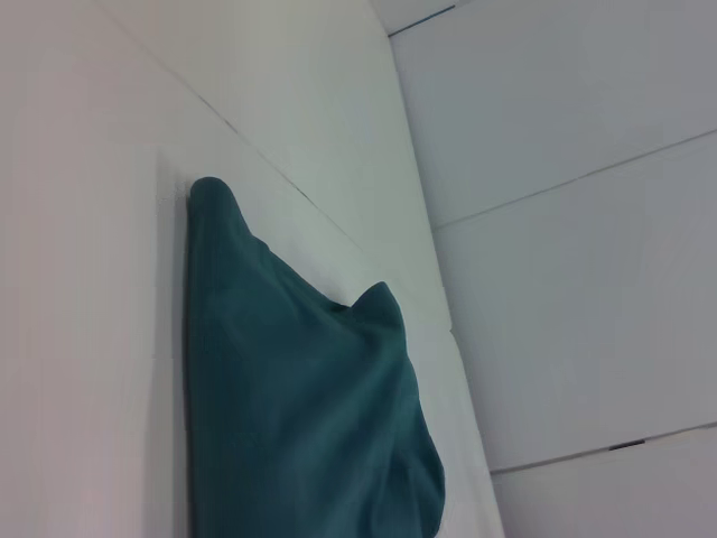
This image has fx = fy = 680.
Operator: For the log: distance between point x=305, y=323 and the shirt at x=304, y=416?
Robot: 7.2 cm
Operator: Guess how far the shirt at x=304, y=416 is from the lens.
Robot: 38.8 cm
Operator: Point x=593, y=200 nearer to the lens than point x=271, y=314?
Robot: No
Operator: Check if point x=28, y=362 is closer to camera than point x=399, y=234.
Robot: Yes
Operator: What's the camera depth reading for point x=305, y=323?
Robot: 44.1 cm
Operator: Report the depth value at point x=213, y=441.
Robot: 34.6 cm
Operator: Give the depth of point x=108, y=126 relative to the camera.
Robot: 36.7 cm
